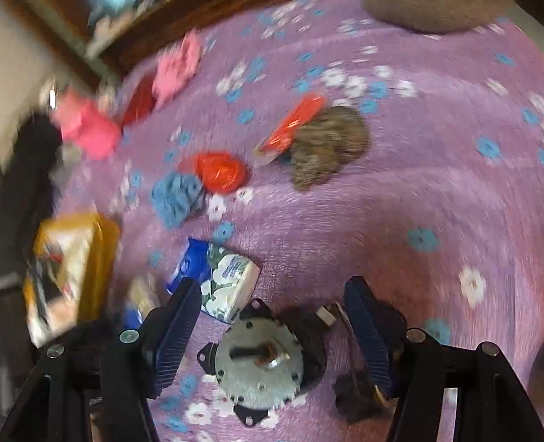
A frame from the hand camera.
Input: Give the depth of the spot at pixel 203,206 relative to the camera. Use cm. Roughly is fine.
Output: approximately 28 cm
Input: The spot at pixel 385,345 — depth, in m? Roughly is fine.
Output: approximately 0.07 m
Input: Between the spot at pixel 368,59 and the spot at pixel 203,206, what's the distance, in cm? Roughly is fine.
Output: approximately 26 cm
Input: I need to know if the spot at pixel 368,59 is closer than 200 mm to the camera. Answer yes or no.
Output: no
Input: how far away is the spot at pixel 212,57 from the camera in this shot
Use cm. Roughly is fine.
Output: approximately 43 cm
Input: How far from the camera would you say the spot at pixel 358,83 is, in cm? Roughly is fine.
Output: approximately 27 cm
